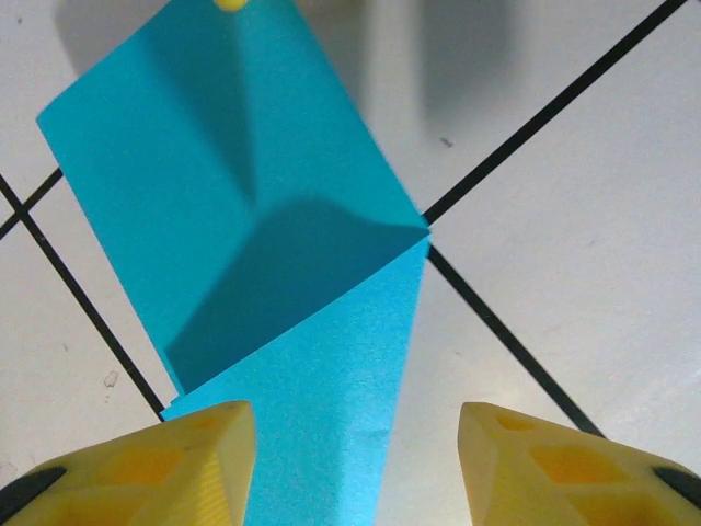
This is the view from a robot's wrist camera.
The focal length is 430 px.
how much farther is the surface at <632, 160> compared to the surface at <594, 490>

0.058 meters.

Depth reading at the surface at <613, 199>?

0.118 meters.

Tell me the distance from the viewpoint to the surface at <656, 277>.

0.114 meters.

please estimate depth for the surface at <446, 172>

0.127 meters.

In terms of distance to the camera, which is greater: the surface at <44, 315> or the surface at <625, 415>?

The surface at <44, 315>.

